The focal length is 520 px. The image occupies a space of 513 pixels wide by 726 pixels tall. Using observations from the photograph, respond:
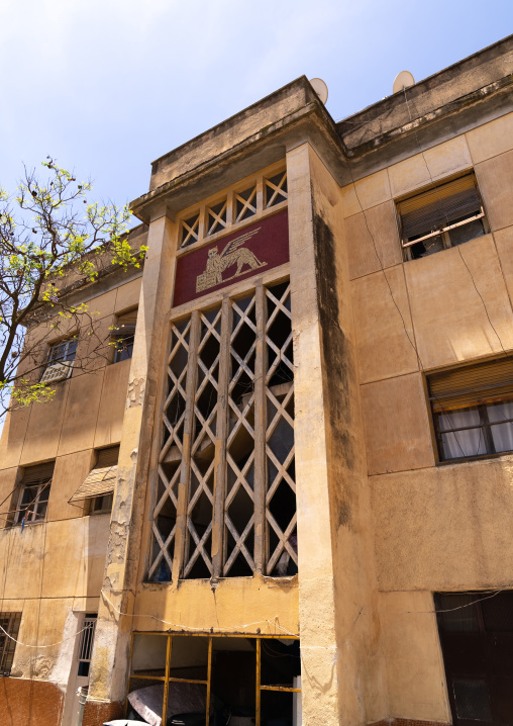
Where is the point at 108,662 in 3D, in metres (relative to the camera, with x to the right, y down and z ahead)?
(-2.12, 4.29, 7.39)

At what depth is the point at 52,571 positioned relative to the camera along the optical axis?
415 inches

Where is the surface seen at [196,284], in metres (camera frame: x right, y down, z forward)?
(-1.16, -1.50, 9.91)

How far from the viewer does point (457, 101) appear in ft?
28.4

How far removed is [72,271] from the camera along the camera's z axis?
1466cm

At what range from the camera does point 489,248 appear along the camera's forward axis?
7750 mm

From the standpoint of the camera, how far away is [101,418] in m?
11.4

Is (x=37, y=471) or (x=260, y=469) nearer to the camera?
(x=260, y=469)

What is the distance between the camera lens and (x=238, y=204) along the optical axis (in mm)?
10195

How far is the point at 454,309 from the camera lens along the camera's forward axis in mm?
7707

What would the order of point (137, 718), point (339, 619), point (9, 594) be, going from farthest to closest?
point (9, 594) → point (137, 718) → point (339, 619)

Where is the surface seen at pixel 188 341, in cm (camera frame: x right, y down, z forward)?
(-127, -41, 962)

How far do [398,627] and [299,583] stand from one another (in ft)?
5.04

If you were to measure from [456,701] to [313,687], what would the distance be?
5.92 feet

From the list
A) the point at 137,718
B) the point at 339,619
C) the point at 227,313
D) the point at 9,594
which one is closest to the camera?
the point at 339,619

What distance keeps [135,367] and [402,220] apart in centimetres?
547

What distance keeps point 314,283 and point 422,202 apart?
9.12 feet

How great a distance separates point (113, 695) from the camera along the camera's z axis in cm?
723

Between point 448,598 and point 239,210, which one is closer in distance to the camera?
point 448,598

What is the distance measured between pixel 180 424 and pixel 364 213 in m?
4.99

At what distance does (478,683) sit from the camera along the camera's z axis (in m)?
6.06

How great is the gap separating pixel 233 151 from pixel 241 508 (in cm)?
664

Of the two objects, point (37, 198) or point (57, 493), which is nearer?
point (37, 198)
